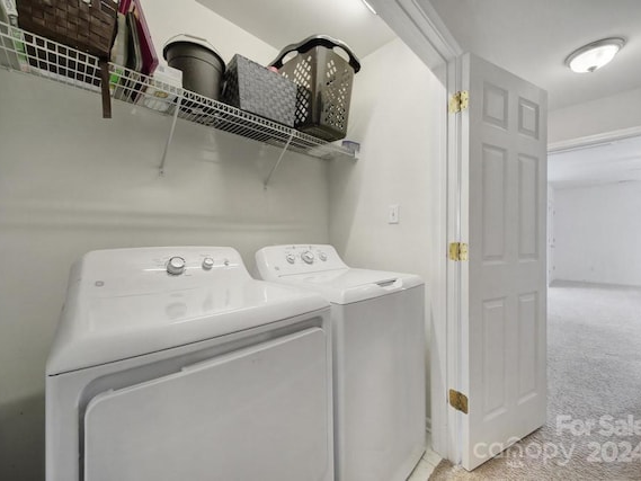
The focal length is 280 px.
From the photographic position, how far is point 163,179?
1366 mm

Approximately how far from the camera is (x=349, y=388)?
1.03 meters

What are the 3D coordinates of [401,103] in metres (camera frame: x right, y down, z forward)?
(0.50, -0.85, 1.75)

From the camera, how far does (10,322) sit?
100 centimetres

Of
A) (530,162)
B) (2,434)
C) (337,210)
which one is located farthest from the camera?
(337,210)

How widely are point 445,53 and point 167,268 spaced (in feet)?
5.27

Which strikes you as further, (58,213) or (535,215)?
(535,215)

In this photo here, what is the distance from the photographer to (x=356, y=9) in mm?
1562

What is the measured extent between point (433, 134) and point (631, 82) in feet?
6.70

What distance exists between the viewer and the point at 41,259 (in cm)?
106

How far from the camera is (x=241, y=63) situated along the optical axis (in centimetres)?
124

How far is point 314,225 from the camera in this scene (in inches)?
81.9

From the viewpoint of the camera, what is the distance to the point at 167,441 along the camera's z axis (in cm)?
59

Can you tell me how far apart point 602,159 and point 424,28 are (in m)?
5.09

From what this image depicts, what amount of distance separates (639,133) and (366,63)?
7.50 ft

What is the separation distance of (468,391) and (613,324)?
3.64 metres

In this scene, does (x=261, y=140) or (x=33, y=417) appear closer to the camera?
(x=33, y=417)

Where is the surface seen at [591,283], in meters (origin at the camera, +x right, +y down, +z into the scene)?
(6.32, 1.00, 6.77)

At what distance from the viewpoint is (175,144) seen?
4.61 ft

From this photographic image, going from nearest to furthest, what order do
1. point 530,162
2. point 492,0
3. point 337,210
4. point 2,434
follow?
point 2,434 → point 492,0 → point 530,162 → point 337,210

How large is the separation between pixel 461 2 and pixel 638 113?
2.16 metres

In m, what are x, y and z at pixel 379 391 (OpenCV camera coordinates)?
(0.23, 0.61, 1.14)
